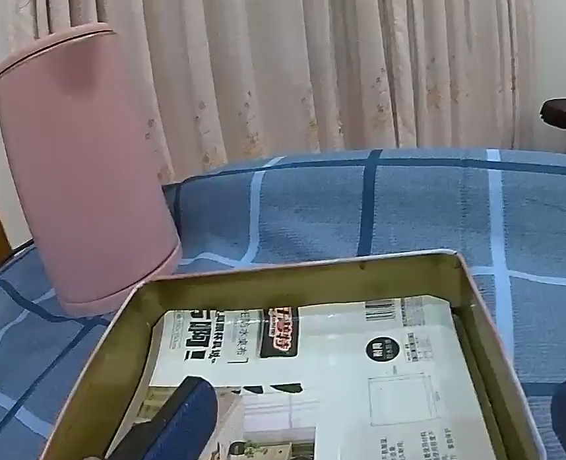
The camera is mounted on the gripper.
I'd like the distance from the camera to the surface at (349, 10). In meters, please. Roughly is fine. 1.20 m
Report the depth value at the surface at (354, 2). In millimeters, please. 1179 mm
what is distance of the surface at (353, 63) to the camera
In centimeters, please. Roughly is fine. 129 cm
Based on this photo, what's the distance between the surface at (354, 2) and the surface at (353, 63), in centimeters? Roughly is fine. 22 cm
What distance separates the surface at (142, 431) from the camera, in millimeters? 84 mm
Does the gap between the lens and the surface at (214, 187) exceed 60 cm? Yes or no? no
